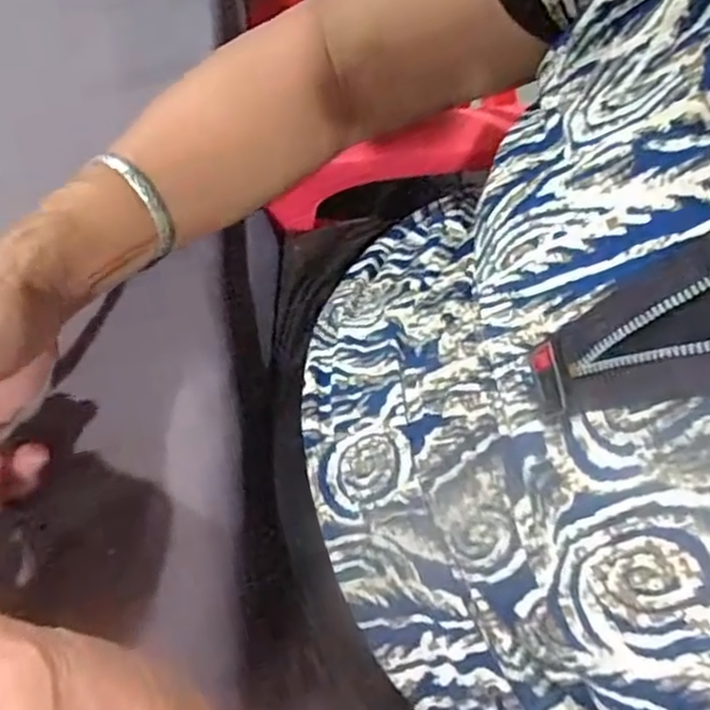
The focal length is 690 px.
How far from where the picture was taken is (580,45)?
0.850ft

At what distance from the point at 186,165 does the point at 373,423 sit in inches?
5.77

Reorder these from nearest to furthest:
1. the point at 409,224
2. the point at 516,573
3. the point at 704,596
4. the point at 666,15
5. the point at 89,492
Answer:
1. the point at 704,596
2. the point at 666,15
3. the point at 516,573
4. the point at 89,492
5. the point at 409,224

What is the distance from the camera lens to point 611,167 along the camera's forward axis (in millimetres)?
233

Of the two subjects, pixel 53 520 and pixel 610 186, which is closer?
pixel 610 186

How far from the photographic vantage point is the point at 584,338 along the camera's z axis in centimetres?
23.7

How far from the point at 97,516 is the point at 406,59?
25.8 cm

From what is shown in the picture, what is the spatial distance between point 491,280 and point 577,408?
0.067 metres

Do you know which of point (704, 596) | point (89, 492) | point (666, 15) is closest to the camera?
point (704, 596)

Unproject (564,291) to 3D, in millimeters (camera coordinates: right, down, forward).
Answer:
(69, -23, 247)

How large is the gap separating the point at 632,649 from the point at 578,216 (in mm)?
133

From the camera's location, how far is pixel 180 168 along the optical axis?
31.0 cm

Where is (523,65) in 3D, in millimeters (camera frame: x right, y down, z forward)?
(77, -137, 329)

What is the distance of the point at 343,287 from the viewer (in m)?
0.383

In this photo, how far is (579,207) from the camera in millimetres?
245

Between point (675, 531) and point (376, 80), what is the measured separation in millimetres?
242

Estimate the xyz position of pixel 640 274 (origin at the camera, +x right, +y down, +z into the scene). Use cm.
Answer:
(8.5, -2.6, 22.5)

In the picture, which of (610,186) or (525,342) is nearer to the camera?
(610,186)

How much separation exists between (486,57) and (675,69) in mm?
123

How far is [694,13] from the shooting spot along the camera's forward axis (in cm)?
21.8

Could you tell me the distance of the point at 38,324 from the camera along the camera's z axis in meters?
0.255

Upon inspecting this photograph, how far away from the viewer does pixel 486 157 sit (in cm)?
44.0

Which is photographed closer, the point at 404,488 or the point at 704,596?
the point at 704,596
